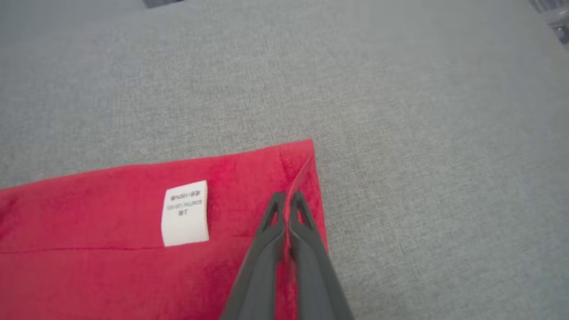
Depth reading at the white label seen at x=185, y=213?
~108 millimetres.
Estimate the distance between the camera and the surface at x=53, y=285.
~97 millimetres.
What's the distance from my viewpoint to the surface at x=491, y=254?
~121 millimetres.
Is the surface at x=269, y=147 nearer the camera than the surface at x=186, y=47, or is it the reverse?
The surface at x=269, y=147.
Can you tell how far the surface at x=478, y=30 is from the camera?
~174 millimetres.
